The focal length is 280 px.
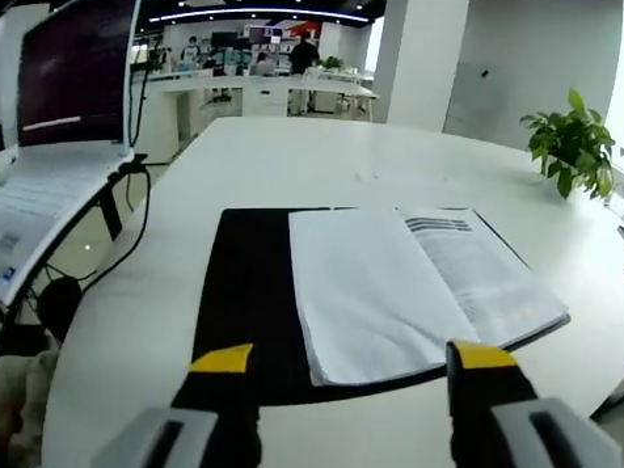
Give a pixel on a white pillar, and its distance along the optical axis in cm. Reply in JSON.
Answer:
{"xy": [421, 38], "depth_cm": 214.8}

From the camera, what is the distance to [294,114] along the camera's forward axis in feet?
14.147

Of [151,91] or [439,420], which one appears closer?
[439,420]

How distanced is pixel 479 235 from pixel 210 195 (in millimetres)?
488

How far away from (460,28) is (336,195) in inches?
120.32

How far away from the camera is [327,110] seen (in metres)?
4.696

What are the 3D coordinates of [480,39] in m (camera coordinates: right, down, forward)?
(2.108, -2.564, 2.437)

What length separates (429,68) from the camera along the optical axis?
7.755 ft

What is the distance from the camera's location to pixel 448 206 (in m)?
0.513

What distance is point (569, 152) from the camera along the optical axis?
54.8 cm

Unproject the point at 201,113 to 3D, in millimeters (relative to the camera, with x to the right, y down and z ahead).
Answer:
(-1529, -1562, 3227)

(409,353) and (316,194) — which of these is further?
(316,194)

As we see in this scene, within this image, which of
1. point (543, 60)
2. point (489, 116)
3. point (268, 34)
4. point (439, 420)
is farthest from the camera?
point (268, 34)

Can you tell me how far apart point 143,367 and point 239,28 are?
7275mm

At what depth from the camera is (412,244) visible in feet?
1.266

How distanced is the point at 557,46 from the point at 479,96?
4.291 ft

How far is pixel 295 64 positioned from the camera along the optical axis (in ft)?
12.535

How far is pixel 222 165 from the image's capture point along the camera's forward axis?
60.5cm
